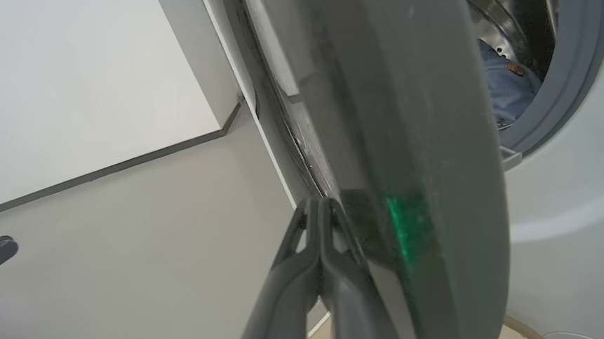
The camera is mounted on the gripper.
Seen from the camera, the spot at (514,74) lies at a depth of 392 mm.
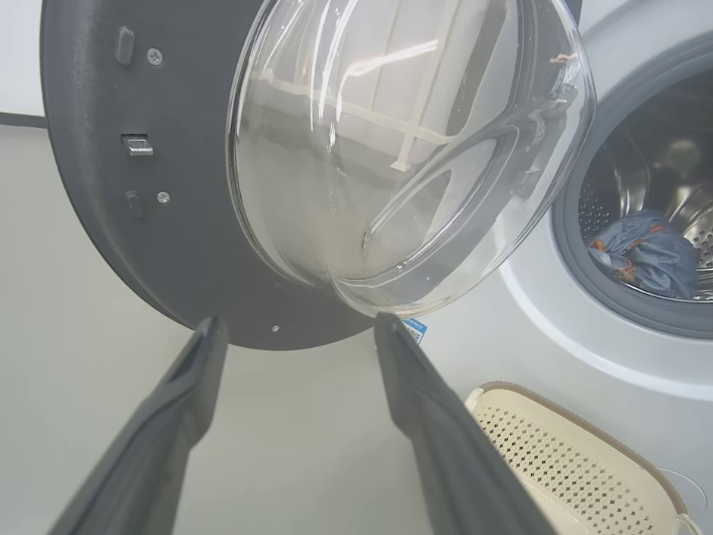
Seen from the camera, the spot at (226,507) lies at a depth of 432 mm.
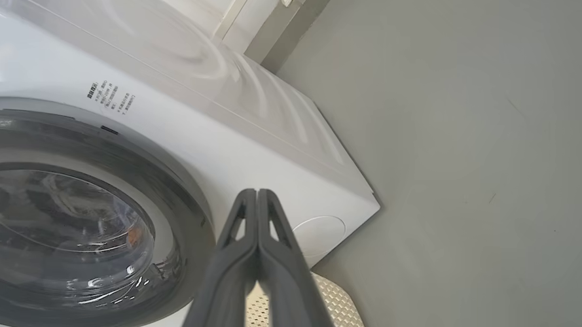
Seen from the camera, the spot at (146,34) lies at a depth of 410 mm.
